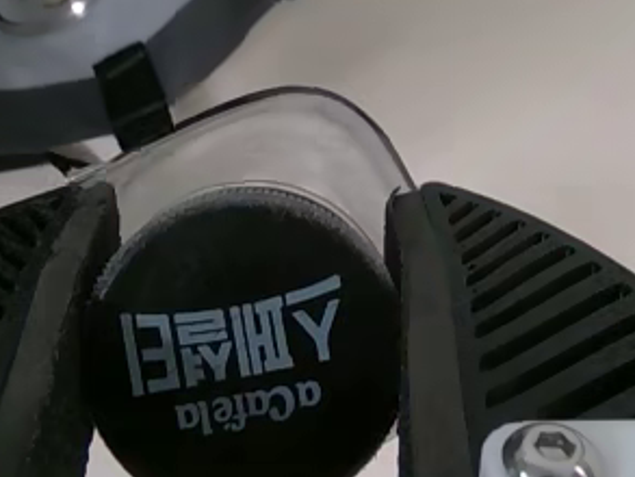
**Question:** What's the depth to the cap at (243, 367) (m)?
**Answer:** 0.100

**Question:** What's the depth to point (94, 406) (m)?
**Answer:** 0.101

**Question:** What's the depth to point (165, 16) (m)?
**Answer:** 0.357

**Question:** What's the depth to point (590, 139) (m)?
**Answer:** 0.418

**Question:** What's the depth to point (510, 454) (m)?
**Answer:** 0.066

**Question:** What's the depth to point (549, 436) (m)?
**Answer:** 0.067

